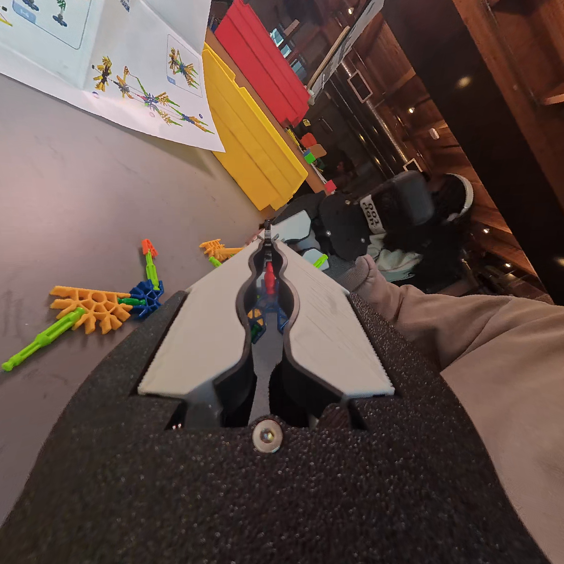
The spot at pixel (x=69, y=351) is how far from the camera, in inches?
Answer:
4.7 inches
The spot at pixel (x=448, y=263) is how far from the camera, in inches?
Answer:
39.5 inches
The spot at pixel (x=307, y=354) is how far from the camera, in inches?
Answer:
3.0 inches
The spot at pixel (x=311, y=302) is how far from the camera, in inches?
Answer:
3.7 inches
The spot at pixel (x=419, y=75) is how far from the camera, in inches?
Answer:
138.1 inches
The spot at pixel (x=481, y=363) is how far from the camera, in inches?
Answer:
13.4 inches
